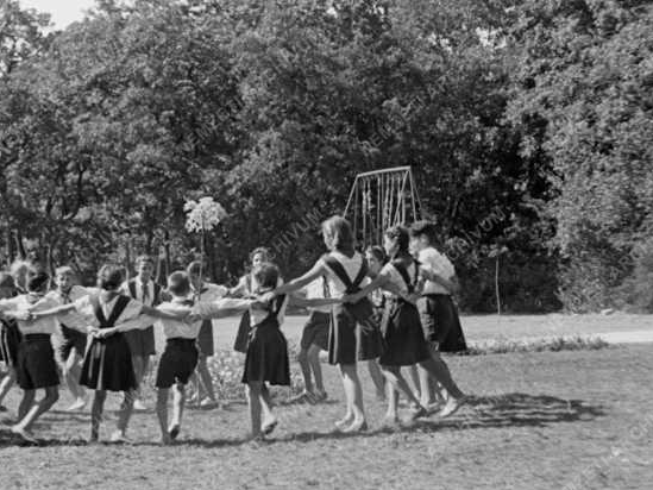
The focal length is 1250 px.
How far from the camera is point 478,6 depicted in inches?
1895

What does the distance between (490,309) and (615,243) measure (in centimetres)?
610

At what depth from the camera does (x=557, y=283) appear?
39.2 metres

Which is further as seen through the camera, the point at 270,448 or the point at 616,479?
the point at 270,448

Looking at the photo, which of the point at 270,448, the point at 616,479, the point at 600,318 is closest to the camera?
the point at 616,479

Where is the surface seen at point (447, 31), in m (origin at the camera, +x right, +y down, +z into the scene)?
(4.70, -8.31, 49.10)

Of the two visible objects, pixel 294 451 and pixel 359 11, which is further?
pixel 359 11

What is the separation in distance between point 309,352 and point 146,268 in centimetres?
225

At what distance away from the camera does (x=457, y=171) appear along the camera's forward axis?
144ft

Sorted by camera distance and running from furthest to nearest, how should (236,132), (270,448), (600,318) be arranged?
(236,132) → (600,318) → (270,448)

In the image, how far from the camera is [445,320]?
502 inches

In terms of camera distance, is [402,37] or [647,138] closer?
[647,138]

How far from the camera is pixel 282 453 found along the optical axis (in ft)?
35.9

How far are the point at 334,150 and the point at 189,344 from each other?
30.6 m

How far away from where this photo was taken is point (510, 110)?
41.2m

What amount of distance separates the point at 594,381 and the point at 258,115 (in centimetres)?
2754

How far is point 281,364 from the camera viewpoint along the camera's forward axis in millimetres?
11707

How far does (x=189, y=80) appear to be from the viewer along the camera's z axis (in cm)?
4555

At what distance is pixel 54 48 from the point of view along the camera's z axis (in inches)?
1981

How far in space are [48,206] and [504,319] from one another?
20644 mm

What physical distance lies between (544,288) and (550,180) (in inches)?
134

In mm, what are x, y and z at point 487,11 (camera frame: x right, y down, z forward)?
(6102, -8923, 48267)

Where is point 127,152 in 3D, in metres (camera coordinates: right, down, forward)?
(-6.94, -3.23, 43.36)
